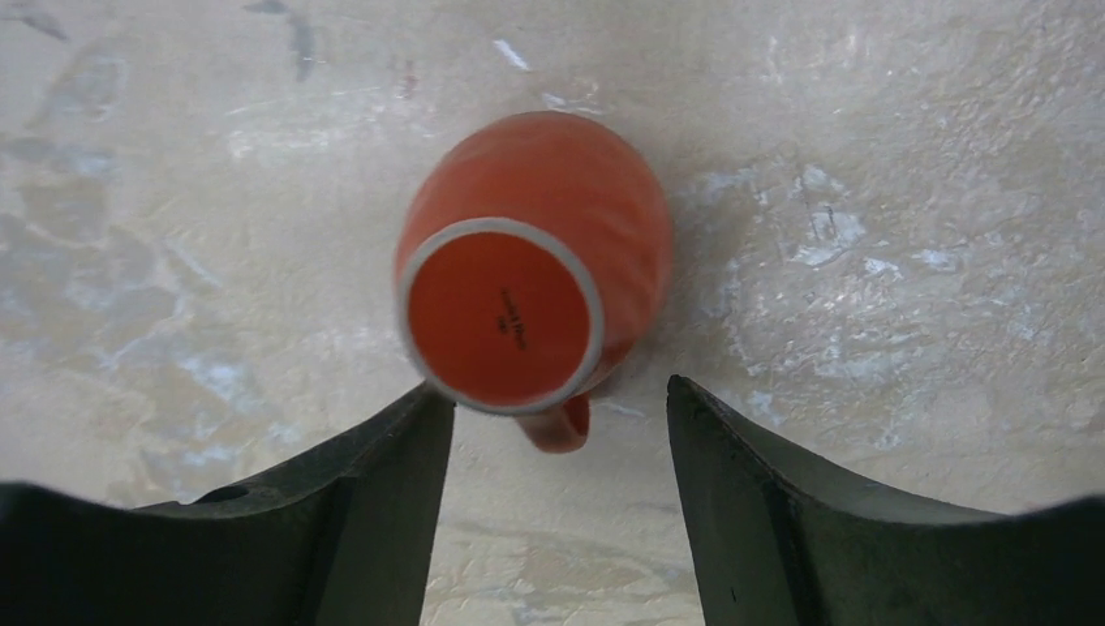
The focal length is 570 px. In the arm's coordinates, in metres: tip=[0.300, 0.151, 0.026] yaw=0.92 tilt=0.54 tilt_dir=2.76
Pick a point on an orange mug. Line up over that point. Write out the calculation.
Orange mug: pixel (534, 281)
Going straight down, the gripper lands at: (560, 406)
Error right in the picture ≈ 0.001 m
Error up in the picture ≈ 0.045 m
Picture right, in the arm's axes = (cos(yaw), sin(yaw)) = (cos(0.92), sin(0.92)) = (0.606, 0.796)
Picture up, in the arm's axes = (-sin(yaw), cos(yaw)) = (-0.796, 0.606)
Move = error right × picture right + error up × picture up = 0.001 × (0.606, 0.796) + 0.045 × (-0.796, 0.606) = (-0.035, 0.028) m
Goal = tip + move = (0.300, 0.151) + (-0.035, 0.028) = (0.265, 0.179) m
Distance to move = √((-0.035)² + 0.028²) = 0.045 m
Lined up already (within 0.02 m)? 0.045 ≥ 0.02, so no
